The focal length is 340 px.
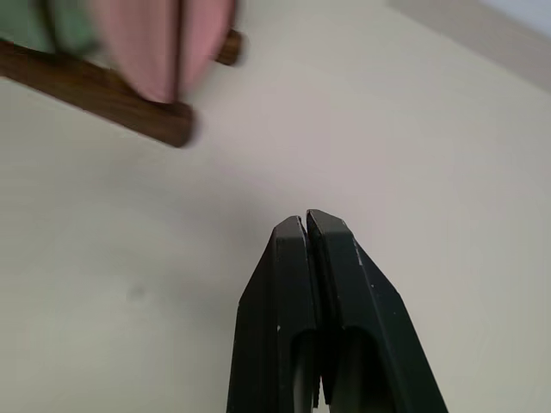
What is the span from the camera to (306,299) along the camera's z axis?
0.062m

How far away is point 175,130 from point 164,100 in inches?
1.27

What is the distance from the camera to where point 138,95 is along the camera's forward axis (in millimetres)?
206

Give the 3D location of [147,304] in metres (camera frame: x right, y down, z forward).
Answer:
(-0.053, 0.042, 0.145)

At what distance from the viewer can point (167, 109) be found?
209mm

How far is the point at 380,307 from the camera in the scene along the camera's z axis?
0.205 feet

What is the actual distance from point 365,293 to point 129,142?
195mm

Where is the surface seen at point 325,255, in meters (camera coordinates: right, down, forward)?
(0.011, 0.010, 0.070)

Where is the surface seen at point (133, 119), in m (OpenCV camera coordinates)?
(-0.086, -0.054, 0.211)

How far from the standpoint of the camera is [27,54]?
0.198 meters

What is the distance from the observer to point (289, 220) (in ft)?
0.298

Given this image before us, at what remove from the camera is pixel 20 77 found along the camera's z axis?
0.206 m

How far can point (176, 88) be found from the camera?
0.577ft

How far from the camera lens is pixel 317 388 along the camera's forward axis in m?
0.065
